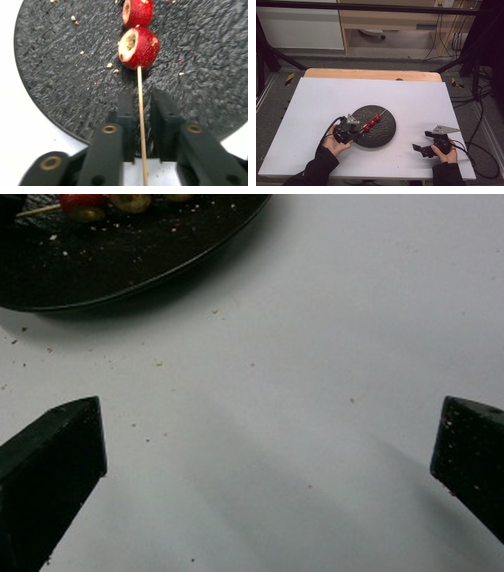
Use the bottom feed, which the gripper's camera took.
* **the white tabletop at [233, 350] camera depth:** 156mm
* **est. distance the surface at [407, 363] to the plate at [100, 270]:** 171mm
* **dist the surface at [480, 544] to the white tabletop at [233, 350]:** 110mm
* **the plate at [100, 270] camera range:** 196mm
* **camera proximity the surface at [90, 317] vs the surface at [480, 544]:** the surface at [480, 544]
